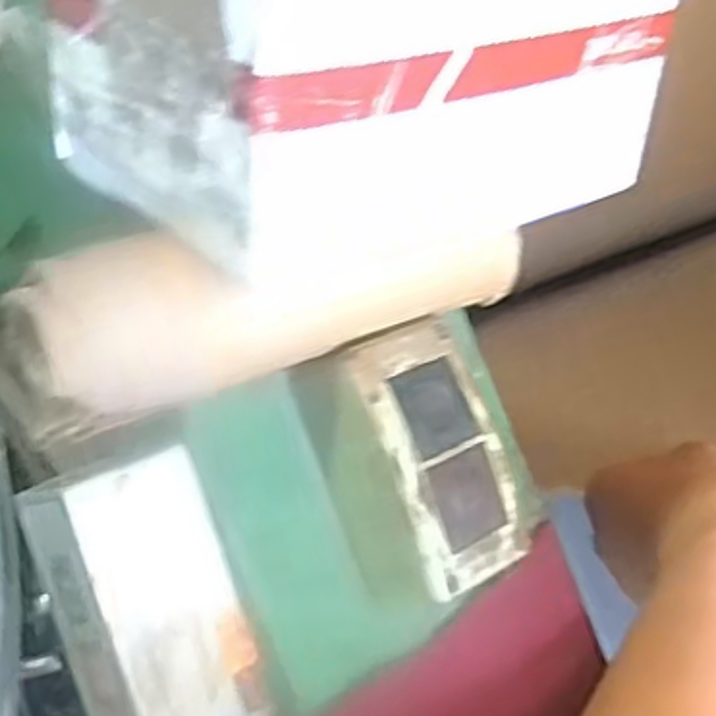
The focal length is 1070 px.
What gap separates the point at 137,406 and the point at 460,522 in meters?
0.102

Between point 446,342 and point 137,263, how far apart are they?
101 millimetres

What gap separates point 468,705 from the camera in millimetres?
344

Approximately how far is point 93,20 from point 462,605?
8.29 inches

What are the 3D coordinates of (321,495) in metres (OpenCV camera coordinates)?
(-0.012, 0.043, 0.338)

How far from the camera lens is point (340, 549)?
338mm

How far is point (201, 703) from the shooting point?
1.030 feet

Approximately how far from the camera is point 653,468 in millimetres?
470

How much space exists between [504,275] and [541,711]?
0.469ft

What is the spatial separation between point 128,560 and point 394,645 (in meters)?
0.088

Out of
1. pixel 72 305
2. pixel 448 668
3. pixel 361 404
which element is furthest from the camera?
pixel 448 668

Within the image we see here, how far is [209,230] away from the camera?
266mm

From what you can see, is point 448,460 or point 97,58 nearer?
point 97,58

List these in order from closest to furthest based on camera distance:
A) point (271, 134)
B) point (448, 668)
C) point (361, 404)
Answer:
point (271, 134) → point (361, 404) → point (448, 668)

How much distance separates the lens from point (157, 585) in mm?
312

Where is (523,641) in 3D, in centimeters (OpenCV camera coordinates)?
(5.4, 9.3, 36.0)

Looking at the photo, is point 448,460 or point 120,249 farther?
point 448,460

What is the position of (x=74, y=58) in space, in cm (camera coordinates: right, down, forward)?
(-7.8, -8.2, 28.9)

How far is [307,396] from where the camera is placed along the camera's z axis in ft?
1.110

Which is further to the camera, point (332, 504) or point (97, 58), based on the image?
point (332, 504)

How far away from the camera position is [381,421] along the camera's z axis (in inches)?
12.21

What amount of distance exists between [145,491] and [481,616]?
0.118 m

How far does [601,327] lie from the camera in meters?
0.793
